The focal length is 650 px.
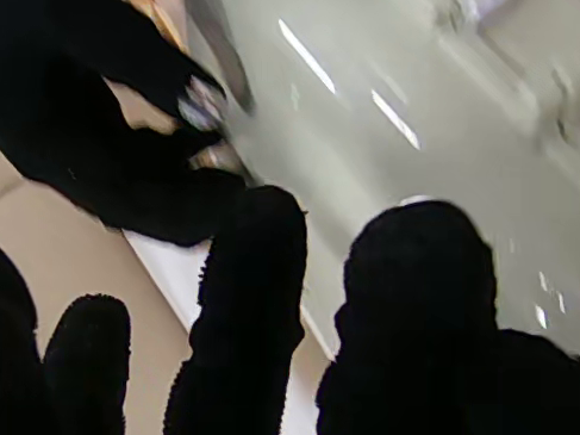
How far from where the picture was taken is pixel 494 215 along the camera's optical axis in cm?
20.3

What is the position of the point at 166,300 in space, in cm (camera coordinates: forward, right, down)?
(59.0, -11.4, 7.7)

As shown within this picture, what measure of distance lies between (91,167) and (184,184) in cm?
3.7

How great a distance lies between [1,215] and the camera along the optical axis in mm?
623

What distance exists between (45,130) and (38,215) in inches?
17.20

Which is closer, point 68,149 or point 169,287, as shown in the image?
point 68,149

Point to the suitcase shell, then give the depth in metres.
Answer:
(429, 106), 0.209 metres

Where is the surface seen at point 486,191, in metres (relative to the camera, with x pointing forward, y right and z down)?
(0.204, 0.053, -0.007)

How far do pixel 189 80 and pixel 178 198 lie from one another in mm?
52

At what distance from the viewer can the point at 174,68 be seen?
0.216 m

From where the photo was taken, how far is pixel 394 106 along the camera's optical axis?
21.5 centimetres

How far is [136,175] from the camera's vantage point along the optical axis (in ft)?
0.805

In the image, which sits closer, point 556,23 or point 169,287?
point 556,23

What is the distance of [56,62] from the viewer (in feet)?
0.704

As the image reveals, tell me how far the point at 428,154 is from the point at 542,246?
0.041m

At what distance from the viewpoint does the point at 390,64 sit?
214mm

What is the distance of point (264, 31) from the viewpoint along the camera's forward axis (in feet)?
0.779
